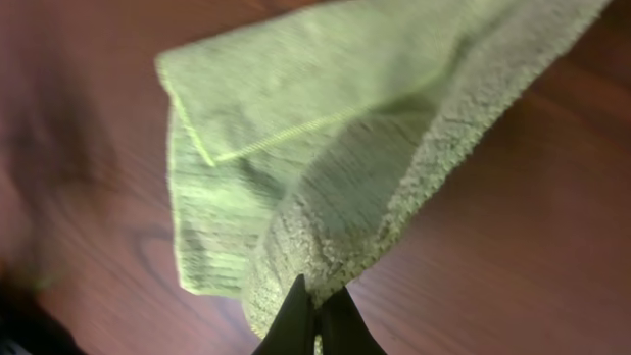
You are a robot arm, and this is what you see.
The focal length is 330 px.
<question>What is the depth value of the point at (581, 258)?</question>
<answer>0.189 m or so.</answer>
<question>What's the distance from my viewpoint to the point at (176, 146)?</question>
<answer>Around 0.262 m.</answer>
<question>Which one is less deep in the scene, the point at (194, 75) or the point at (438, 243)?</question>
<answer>Should be the point at (438, 243).</answer>
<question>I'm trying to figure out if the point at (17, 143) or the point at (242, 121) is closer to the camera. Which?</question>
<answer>The point at (242, 121), it seems.</answer>
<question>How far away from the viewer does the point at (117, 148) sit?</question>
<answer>About 0.286 m from the camera.</answer>
